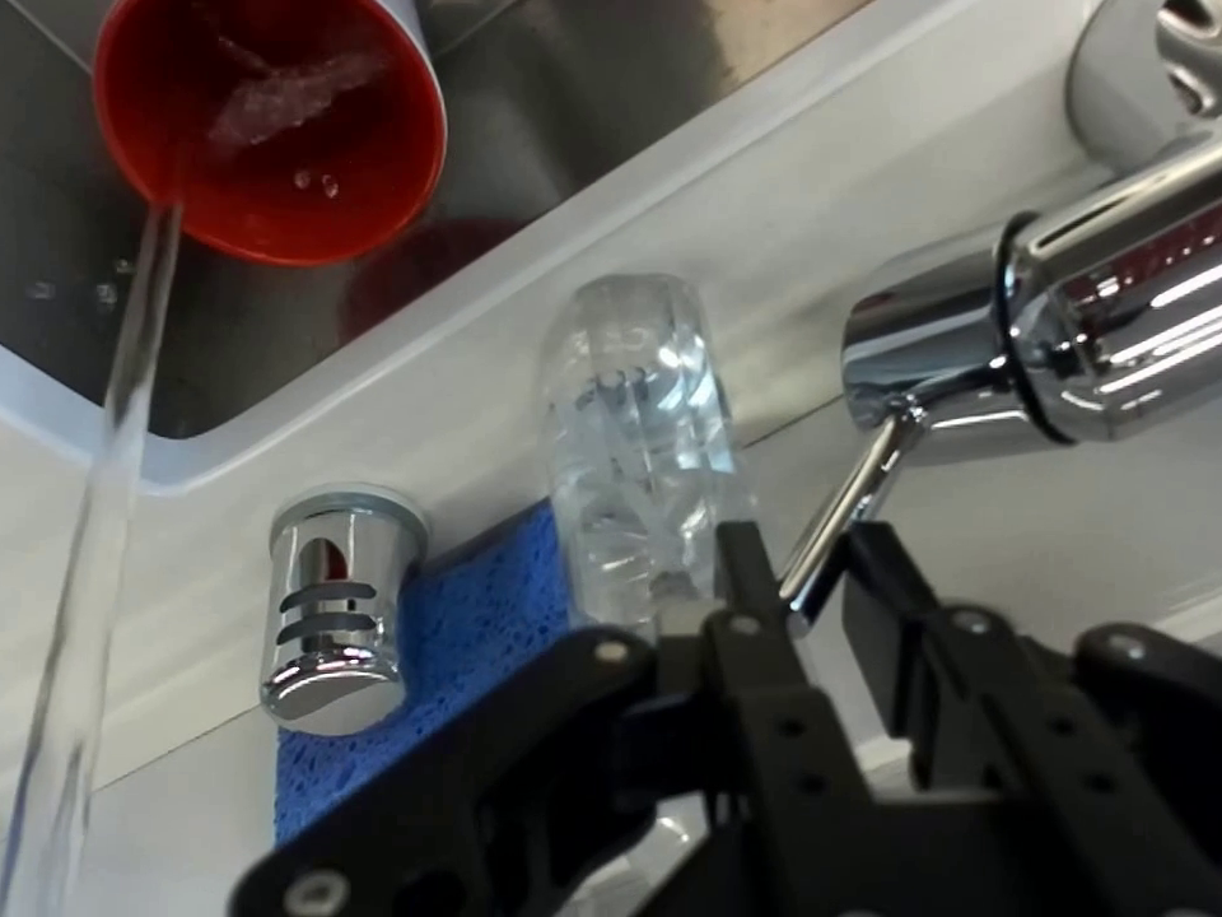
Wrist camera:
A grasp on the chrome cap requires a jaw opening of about 35 mm.
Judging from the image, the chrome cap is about 67 mm long.
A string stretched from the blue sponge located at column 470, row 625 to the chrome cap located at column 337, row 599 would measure 38 mm.
